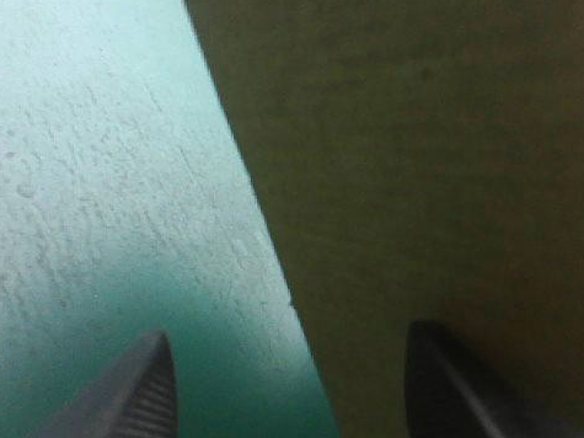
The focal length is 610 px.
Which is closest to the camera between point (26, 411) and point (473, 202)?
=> Point (473, 202)
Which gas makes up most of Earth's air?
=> Nitrogen
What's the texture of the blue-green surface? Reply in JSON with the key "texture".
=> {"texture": "shiny with small bumps"}
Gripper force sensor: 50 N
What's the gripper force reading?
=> The gripper force reading is 50 N.
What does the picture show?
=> A close-up of a dark brown, flat-looking sheet with a slanted edge next to a shiny blue-green surface, with two dark gripper fingertips at the bottom.
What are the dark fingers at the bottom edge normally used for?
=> They are normally used for gripping and holding objects.
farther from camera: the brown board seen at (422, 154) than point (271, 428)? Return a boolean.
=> False
